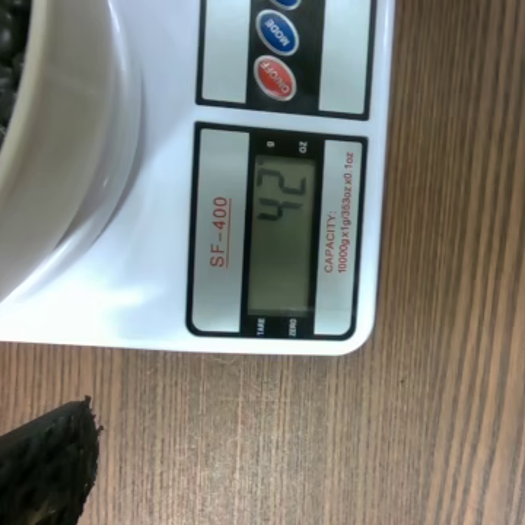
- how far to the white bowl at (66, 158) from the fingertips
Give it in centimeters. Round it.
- It measures 7 centimeters.
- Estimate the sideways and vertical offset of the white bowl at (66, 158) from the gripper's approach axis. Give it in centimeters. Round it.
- It's 5 centimeters left and 5 centimeters up.
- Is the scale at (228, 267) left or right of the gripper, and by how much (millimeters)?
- Best guess: 32 millimeters left.
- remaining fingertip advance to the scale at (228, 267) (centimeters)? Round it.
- Approx. 7 centimeters.
